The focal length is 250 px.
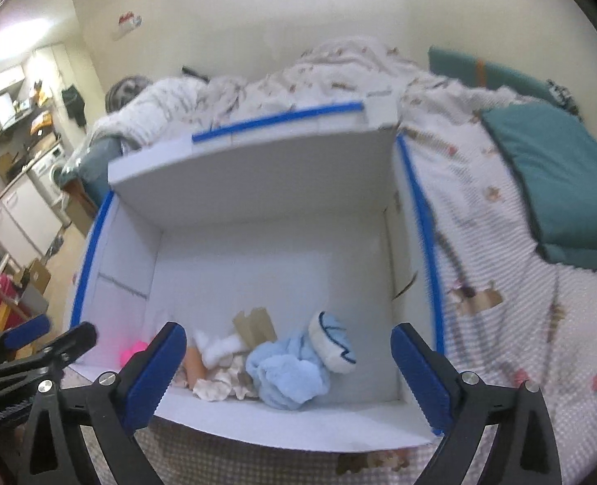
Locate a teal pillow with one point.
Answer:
(556, 175)

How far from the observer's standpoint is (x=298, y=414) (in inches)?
6.72

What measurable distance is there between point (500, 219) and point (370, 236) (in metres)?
0.219

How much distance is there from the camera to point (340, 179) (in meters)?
0.245

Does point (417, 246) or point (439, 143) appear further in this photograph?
point (439, 143)

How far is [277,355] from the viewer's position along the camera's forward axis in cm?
20.8

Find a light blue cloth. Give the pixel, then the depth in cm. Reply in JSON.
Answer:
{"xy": [288, 374], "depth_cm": 17.3}

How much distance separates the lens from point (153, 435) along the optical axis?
183mm

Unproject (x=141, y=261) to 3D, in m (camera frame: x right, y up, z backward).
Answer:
(-0.215, -0.024, -0.300)

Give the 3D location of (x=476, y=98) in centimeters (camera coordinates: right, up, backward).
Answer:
(53.4, 44.0, -52.7)

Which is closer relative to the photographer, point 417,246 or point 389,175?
point 417,246

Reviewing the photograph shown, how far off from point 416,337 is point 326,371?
4.84 inches

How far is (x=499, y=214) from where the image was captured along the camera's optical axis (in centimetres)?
28.9

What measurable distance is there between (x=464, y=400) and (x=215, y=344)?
22.6 centimetres

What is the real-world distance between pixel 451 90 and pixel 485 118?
157 millimetres

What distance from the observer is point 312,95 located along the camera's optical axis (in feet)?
2.766

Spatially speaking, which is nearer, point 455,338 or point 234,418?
point 234,418

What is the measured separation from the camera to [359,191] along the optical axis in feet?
0.853

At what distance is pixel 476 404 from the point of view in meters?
0.048
